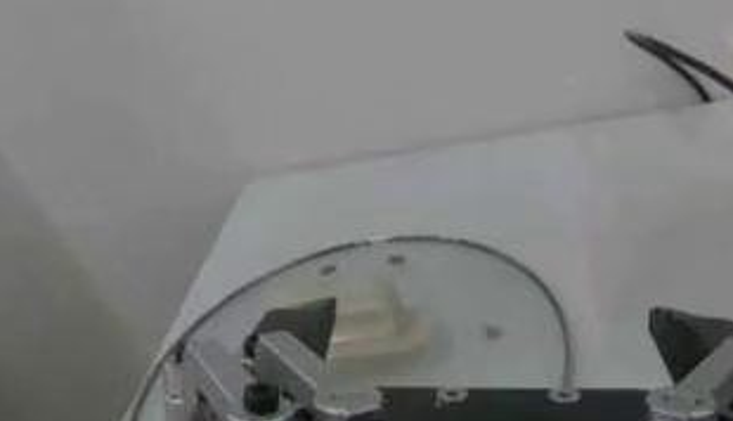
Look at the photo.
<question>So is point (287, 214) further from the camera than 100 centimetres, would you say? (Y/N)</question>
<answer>N</answer>
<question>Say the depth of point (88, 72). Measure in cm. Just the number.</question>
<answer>76.6</answer>
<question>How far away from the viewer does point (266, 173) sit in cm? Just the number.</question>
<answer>80.0</answer>
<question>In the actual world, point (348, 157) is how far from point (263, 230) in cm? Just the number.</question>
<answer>12.5</answer>
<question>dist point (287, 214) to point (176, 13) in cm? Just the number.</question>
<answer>21.1</answer>
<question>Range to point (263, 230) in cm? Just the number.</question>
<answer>70.5</answer>
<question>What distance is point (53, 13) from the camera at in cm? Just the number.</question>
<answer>73.8</answer>
